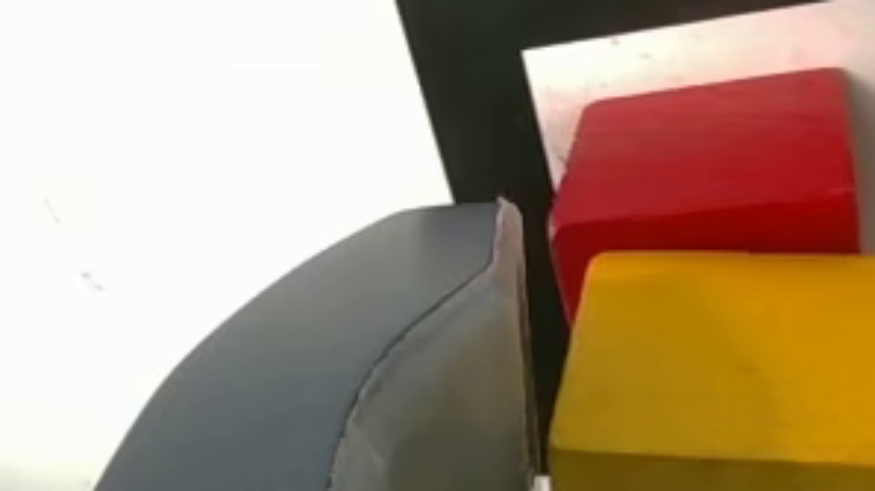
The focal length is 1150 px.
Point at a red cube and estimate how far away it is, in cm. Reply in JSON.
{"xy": [706, 177], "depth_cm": 15.4}
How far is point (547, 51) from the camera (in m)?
0.180
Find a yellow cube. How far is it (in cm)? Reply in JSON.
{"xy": [747, 451], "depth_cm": 11.6}
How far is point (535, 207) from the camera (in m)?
0.197
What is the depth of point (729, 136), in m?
0.163
